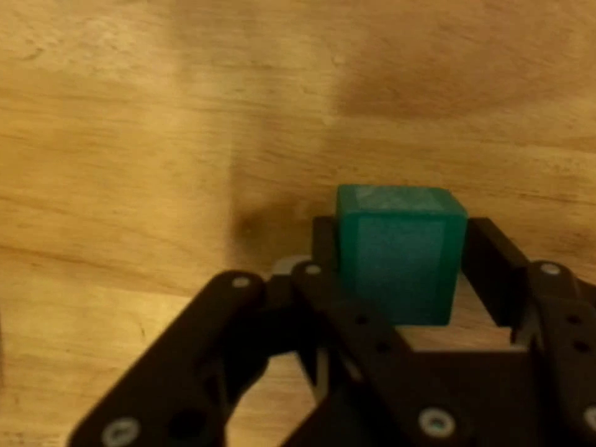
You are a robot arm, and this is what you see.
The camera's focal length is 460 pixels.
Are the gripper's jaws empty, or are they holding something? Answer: Holding something
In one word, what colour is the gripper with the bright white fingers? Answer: Black
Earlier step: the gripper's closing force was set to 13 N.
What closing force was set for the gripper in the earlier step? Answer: 13 N
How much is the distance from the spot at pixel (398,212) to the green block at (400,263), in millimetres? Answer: 15
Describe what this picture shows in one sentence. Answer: A black robotic gripper has a green block between its fingers above a light wooden surface.
